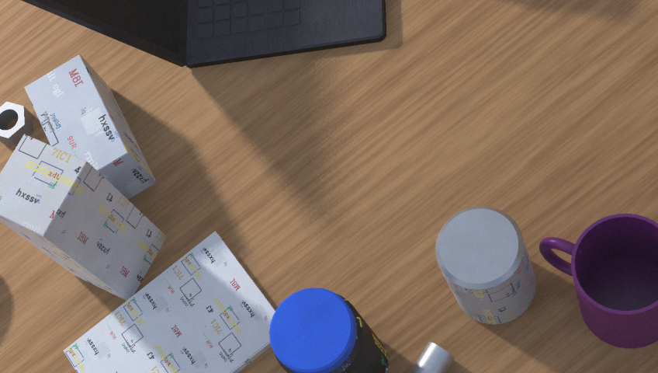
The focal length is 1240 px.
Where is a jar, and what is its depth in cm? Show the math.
Position in the image: (324, 336)
Opposite edges: (269, 330), (371, 330)
Span in the image = 371 - 269 = 102 px
Real span ~ 8.9 cm
Depth = focal length * real span / span in the image = 1240 * 8.9 / 102 = 108.2 cm
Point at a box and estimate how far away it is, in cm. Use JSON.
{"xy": [77, 217], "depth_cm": 108.2}
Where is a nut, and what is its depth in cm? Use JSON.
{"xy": [21, 125], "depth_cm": 130.3}
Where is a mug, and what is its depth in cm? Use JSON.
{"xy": [614, 277], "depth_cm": 110.0}
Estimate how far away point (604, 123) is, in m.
1.163
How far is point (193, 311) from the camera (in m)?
1.184
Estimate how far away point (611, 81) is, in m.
1.178
